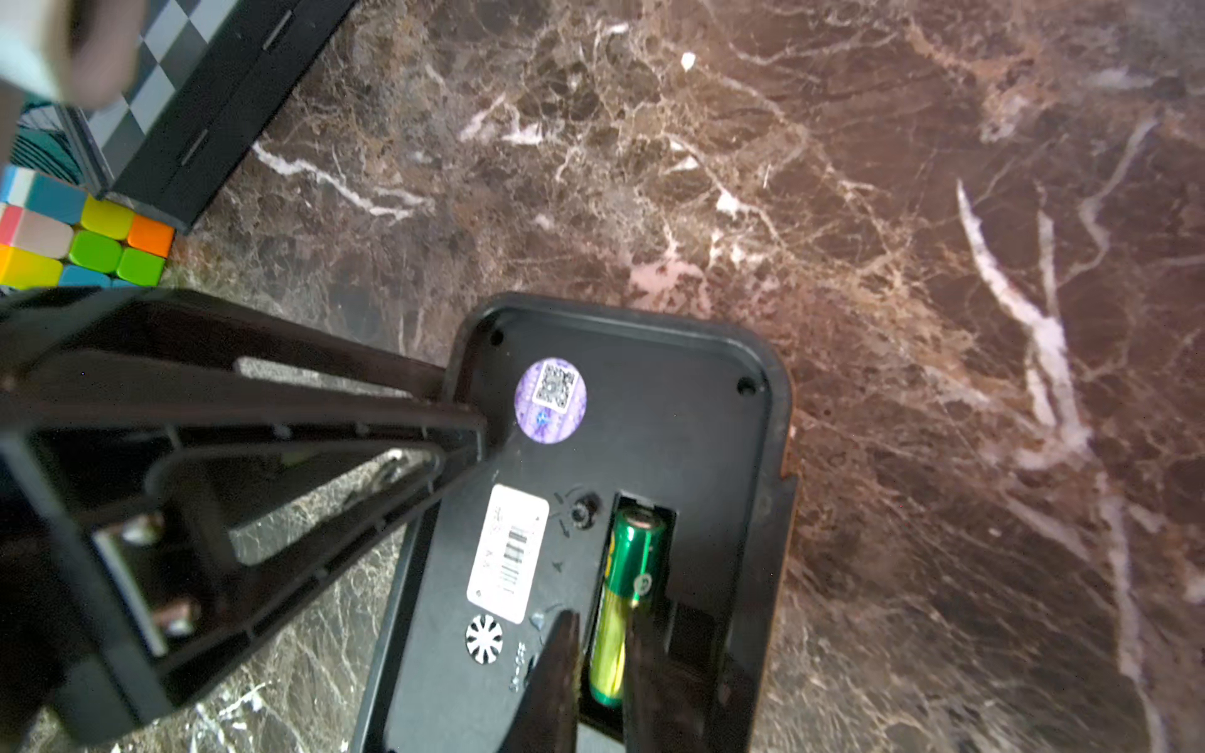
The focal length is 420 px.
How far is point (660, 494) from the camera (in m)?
0.110
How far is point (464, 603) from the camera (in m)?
0.123
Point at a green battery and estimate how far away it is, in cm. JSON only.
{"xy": [637, 534], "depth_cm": 10.6}
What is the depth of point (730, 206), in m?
0.153
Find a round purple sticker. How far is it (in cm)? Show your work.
Location: (550, 396)
Endpoints: (514, 400), (586, 400)
Span in pixels = 586 - 514 = 72 px
Actual span: about 2.2 cm
Distance from the camera = focal length * actual span / span in pixels = 420 * 2.2 / 72 = 12.8 cm
